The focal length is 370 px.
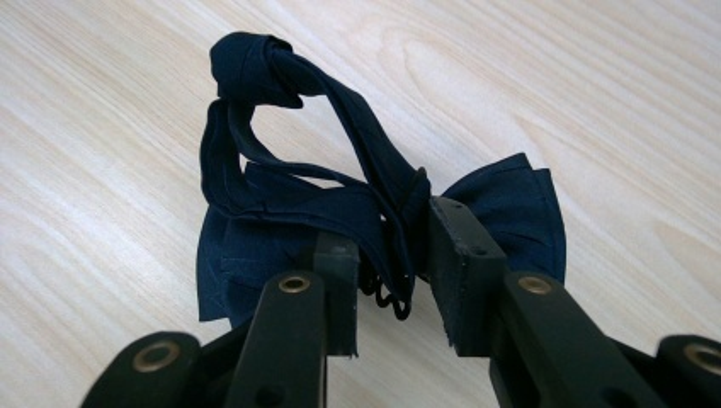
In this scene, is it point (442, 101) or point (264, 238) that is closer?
point (264, 238)

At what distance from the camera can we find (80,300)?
0.544 feet

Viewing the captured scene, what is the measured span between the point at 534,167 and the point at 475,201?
100 millimetres

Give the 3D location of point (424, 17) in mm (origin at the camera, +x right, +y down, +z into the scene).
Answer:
(35, -100, 199)

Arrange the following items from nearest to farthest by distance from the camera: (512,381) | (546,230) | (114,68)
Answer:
1. (512,381)
2. (546,230)
3. (114,68)

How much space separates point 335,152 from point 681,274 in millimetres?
179

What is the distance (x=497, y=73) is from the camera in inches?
7.65

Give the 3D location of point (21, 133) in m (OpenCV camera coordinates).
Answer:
(-0.164, -0.034, 0.178)

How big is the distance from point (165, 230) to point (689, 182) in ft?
0.858

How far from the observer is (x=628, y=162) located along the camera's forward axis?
0.619 feet

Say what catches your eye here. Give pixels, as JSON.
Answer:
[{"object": "dark blue bow tie", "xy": [255, 211]}]

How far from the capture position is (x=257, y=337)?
58 mm

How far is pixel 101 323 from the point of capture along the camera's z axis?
16.4 centimetres

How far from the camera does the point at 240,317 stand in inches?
4.09

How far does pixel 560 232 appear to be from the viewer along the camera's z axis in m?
0.094

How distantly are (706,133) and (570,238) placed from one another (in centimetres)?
9.7

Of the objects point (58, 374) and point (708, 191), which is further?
point (708, 191)

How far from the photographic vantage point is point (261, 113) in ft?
0.605
